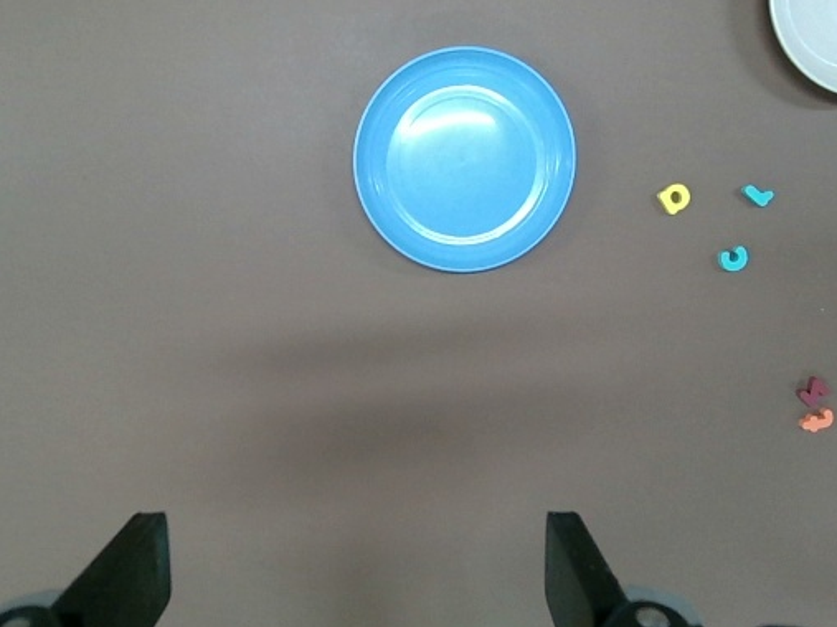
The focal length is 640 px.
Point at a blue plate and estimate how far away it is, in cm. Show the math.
Position in the image: (466, 136)
Opposite edges: (464, 48), (464, 271)
Size in pixels = 271 - 48 = 223 px
Actual size ≈ 19.6 cm
Distance = focal length × actual size / size in pixels = 640 × 19.6 / 223 = 56.3 cm
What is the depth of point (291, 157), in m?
0.58
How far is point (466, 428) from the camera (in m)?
0.63
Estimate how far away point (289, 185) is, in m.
0.59
